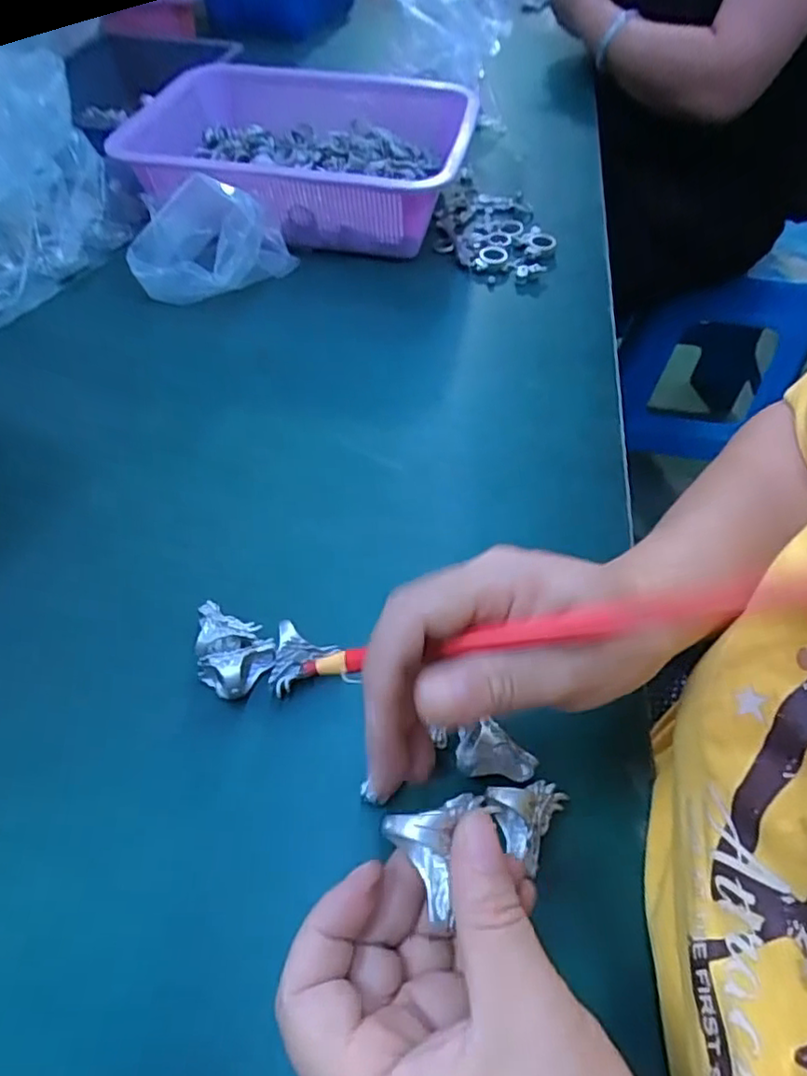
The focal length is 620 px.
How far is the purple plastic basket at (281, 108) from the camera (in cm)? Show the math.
Endpoints: (107, 138), (455, 176)
Real size ≈ 32.2 cm
Size in pixels = √((455 - 107)² + (176 - 138)²) = 350 px
Depth = focal length × real size / size in pixels = 620 × 32.2 / 350 = 57.0 cm
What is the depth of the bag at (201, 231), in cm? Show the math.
Endpoints: (146, 294), (263, 209)
Real size ≈ 11.9 cm
Size in pixels = √((263 - 146)² + (294 - 209)²) = 145 px
Depth = focal length × real size / size in pixels = 620 × 11.9 / 145 = 50.9 cm
